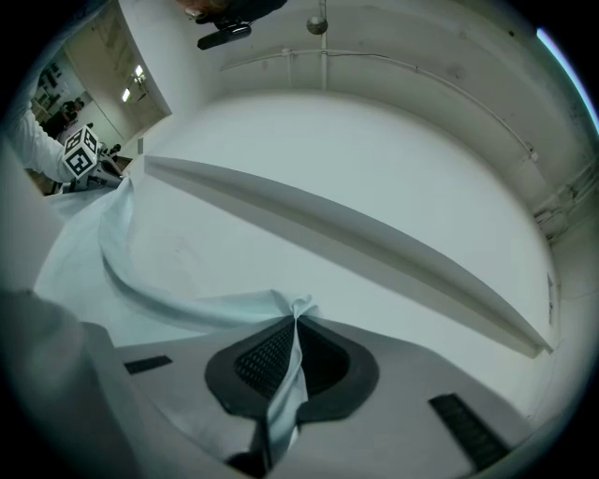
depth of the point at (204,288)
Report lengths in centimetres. About 53.7 cm
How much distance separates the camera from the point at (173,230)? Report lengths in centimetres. About 67.4 cm
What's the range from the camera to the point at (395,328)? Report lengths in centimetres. About 42.2 cm
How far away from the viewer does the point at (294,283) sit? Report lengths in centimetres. About 52.3 cm
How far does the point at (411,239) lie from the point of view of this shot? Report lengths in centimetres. About 40.9 cm
